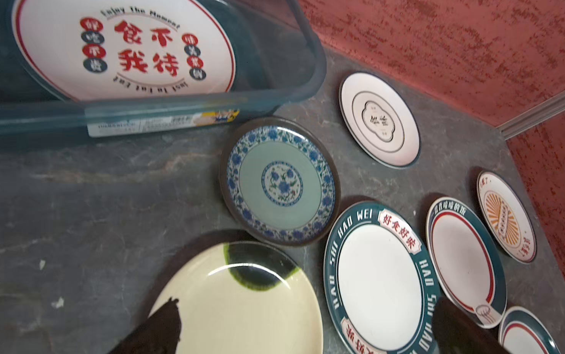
Along the viewing direction, how far away is pixel <342, 147> (centimeters)? A rough figure will do. Return JSON.
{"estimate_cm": 38}

Which is the more distant of pixel <110, 244> and pixel <337, 200>? Return JSON.
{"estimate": "pixel <337, 200>"}

From where the camera stands, is pixel <451, 53> or pixel <147, 185> closer? Return JSON.
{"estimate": "pixel <147, 185>"}

